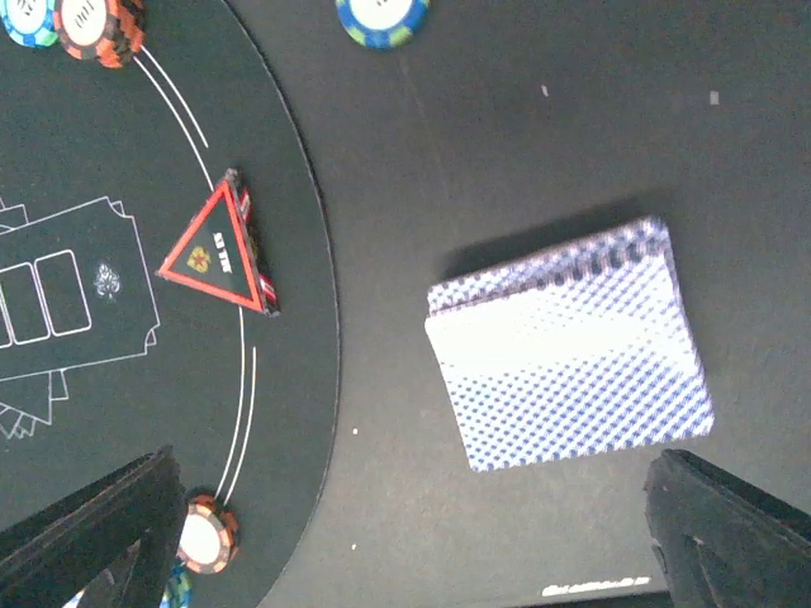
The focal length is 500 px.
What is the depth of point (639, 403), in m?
0.17
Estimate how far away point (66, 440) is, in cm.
29.9
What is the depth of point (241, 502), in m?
0.26
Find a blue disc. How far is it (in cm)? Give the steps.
Pixel: (378, 24)
Endpoints: (342, 24), (420, 24)
Apparent span = 420 − 342 = 78 px
Physical span ≈ 3.3 cm
Distance = focal length × physical span ÷ apparent span = 500 × 3.3 ÷ 78 = 21.2 cm
